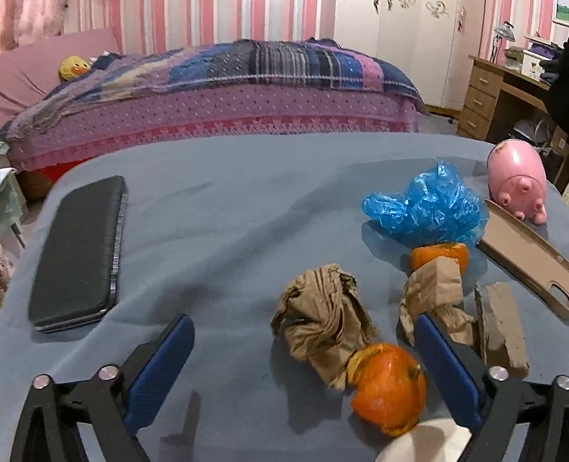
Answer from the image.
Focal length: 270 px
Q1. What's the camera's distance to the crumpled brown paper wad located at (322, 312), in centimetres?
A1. 11.3 centimetres.

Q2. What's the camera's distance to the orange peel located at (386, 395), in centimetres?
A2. 9.8 centimetres.

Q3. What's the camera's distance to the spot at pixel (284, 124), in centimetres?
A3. 102.7 centimetres.

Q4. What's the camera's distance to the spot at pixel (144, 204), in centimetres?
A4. 22.3 centimetres.

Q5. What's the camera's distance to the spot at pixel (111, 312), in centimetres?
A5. 13.3 centimetres.

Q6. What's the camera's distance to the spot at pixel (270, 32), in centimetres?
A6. 231.1 centimetres.

